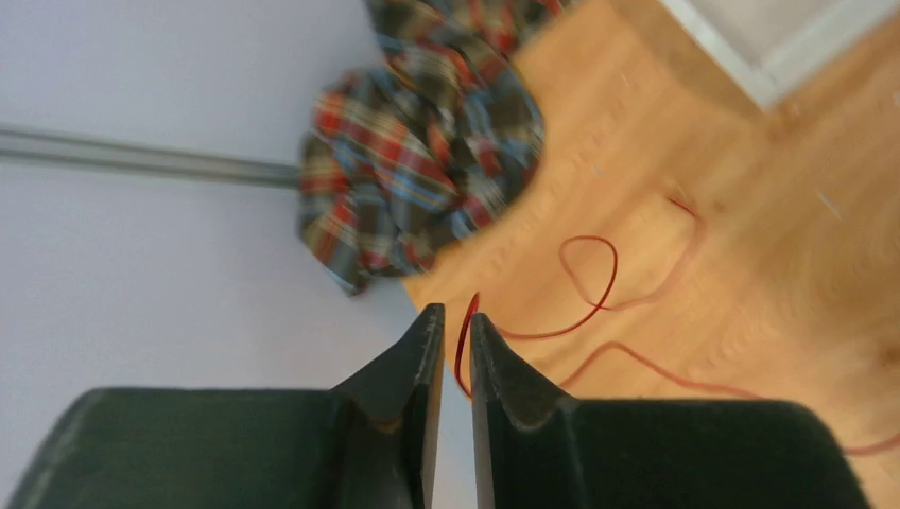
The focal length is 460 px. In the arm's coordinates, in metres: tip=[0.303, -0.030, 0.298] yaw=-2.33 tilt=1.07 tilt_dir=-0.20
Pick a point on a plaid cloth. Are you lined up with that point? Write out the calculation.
Plaid cloth: pixel (422, 142)
Spot straight below the gripper: (719, 279)
Gap right in the picture: about -0.289 m
Gap up in the picture: about 0.138 m
Picture right, in the arm's axes = (cos(yaw), sin(yaw)) = (cos(-2.33), sin(-2.33)) = (-0.688, -0.725)
Picture up, in the arm's axes = (-sin(yaw), cos(yaw)) = (0.725, -0.688)
Move = gap right * picture right + gap up * picture up = -0.289 * (-0.688, -0.725) + 0.138 * (0.725, -0.688) = (0.299, 0.115) m
Target = tip + move = (0.303, -0.030) + (0.299, 0.115) = (0.602, 0.085) m
Length of the move = sqrt(0.299^2 + 0.115^2) = 0.320 m
Lined up (within 0.02 m)? 0.320 >= 0.02, so no
